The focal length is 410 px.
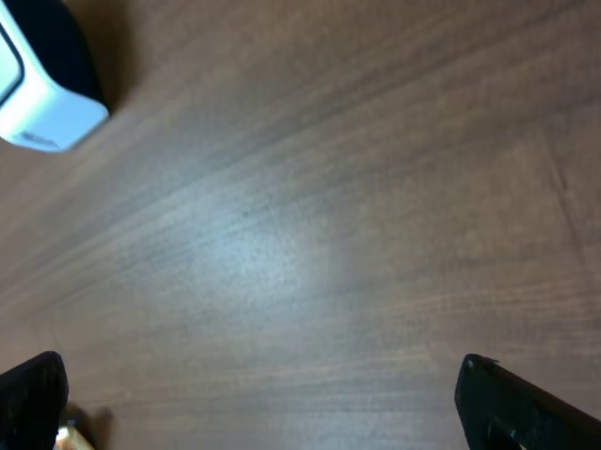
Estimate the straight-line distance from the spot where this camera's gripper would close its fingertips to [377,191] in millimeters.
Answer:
153

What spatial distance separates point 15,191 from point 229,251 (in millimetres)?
294

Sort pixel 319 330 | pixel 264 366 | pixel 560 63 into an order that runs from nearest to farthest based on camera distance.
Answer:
pixel 560 63 < pixel 319 330 < pixel 264 366

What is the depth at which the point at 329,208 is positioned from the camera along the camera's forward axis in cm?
24.2

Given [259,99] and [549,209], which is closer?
[549,209]

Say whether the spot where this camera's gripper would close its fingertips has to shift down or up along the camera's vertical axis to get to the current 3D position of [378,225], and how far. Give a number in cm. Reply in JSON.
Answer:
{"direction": "up", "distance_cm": 3.4}

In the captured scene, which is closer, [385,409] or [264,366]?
[385,409]

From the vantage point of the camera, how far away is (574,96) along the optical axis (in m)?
0.18

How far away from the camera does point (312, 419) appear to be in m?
0.26

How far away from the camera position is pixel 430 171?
0.21 meters

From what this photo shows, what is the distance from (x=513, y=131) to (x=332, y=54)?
0.10m

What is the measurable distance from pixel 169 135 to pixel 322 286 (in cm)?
16.0

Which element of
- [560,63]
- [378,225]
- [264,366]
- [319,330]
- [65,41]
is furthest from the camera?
[65,41]

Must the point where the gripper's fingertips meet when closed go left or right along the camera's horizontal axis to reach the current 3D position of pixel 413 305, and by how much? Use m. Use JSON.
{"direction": "right", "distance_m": 0.070}

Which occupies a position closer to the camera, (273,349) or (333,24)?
(333,24)

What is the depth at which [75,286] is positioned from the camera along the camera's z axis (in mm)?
371

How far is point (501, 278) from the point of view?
0.670 feet

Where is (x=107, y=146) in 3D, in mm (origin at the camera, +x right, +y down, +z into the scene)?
(-165, -67, 331)

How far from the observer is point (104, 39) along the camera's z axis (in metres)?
0.32

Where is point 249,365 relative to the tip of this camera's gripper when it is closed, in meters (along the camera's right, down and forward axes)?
(-0.026, 0.064, 0.187)

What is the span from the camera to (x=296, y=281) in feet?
0.84

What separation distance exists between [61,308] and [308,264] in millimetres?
285

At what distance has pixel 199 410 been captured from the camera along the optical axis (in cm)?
30.7

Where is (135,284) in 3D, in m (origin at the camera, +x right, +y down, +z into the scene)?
(-0.138, 0.050, 0.329)

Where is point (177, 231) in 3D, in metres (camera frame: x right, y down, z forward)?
(-0.094, 0.005, 0.301)

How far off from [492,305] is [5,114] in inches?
14.08

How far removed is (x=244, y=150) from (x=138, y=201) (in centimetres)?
11.2
